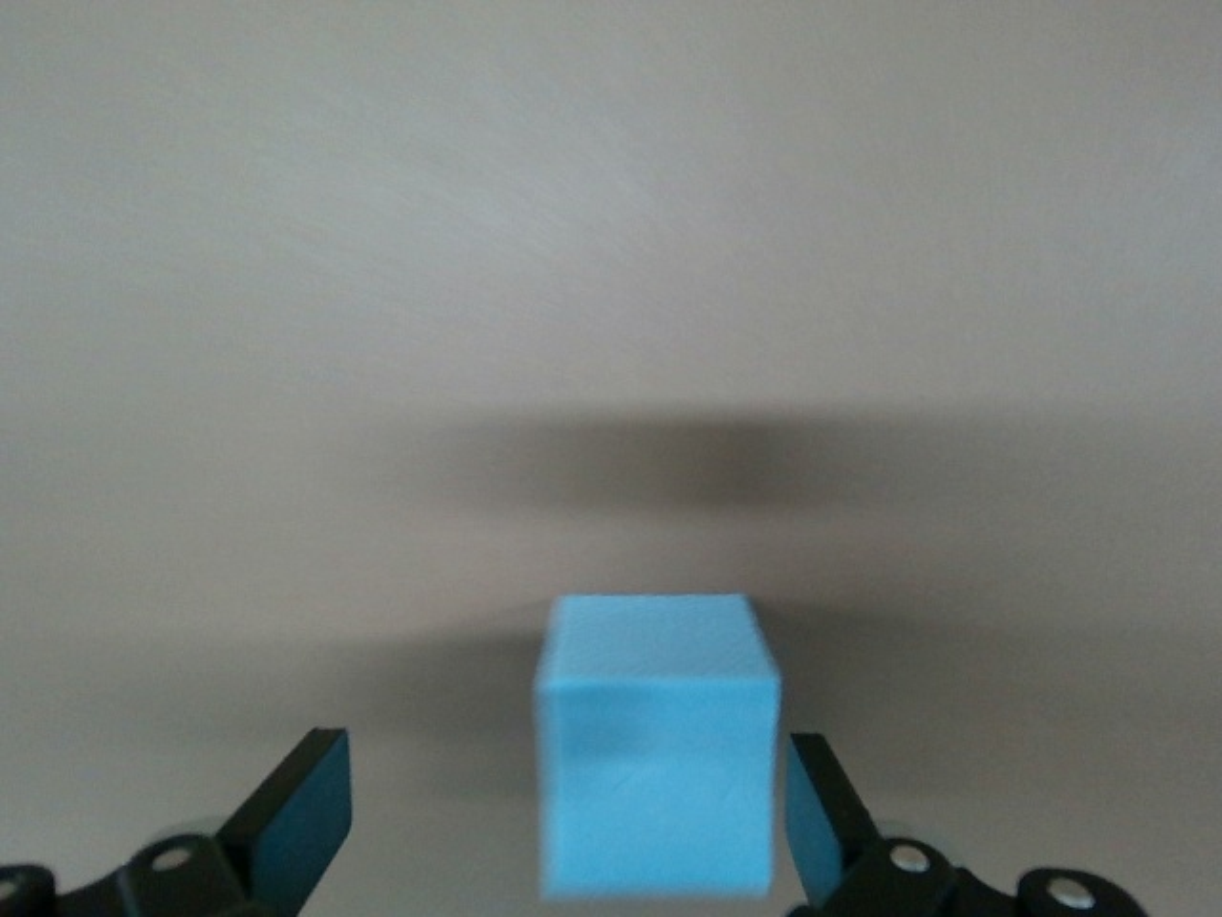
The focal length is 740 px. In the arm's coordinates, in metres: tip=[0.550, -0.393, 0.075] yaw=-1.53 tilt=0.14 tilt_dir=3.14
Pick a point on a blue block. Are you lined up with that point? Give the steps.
Blue block: at (661, 746)
Going straight down, the gripper lands at: (572, 730)
Error right in the picture ≈ 0.021 m
Error up in the picture ≈ -0.004 m
Picture right, in the arm's axes = (cos(yaw), sin(yaw)) = (cos(-1.53), sin(-1.53)) = (0.041, -0.999)
Picture up, in the arm's axes = (-sin(yaw), cos(yaw)) = (0.999, 0.041)
Move = error right * picture right + error up * picture up = 0.021 * (0.041, -0.999) + (-0.004) * (0.999, 0.041) = (-0.003, -0.021) m
Target = tip + move = (0.550, -0.393) + (-0.003, -0.021) = (0.547, -0.414) m
Distance to move = sqrt((-0.003)^2 + (-0.021)^2) = 0.021 m
Lined up (within 0.02 m)? 0.021 >= 0.02, so no
